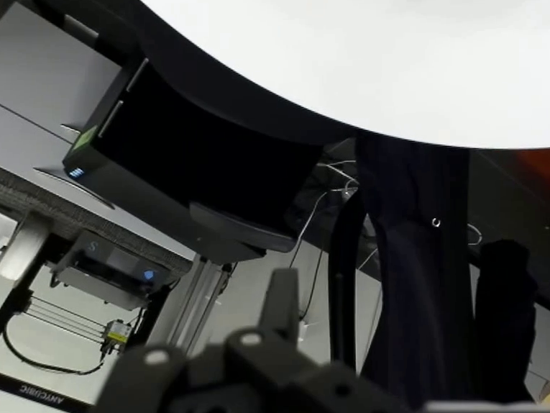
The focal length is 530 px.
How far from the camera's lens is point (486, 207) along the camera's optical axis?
1967 millimetres

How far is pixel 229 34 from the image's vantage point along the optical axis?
460 mm

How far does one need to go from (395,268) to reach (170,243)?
94.6 cm

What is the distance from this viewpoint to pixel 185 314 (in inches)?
79.39

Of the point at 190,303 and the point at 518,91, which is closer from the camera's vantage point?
the point at 518,91

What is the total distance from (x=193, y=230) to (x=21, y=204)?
50.8 centimetres

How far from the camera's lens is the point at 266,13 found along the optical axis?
1.394 feet

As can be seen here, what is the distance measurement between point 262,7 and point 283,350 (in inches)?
14.26

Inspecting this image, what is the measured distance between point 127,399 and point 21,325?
1826mm

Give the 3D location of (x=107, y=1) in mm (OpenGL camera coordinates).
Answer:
(-474, 588, -1613)

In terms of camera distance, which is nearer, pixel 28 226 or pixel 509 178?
pixel 28 226

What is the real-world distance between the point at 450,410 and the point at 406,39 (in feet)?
1.163

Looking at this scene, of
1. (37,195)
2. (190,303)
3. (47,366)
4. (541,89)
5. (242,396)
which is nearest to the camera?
(242,396)

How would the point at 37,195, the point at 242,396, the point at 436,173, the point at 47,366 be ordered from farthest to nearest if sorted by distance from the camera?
1. the point at 47,366
2. the point at 37,195
3. the point at 436,173
4. the point at 242,396

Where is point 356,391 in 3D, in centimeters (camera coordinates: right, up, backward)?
(1.4, -3.2, -8.9)

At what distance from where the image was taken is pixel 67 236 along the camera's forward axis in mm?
1664

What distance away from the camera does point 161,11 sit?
18.41 inches

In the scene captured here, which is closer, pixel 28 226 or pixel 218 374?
pixel 218 374

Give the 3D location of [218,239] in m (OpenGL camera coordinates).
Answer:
(-0.145, -0.088, -1.404)

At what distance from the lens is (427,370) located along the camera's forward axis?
27.97 inches

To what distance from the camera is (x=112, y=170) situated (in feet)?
4.333

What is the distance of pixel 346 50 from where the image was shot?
42.8 cm

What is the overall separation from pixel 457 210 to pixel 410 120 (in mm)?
352
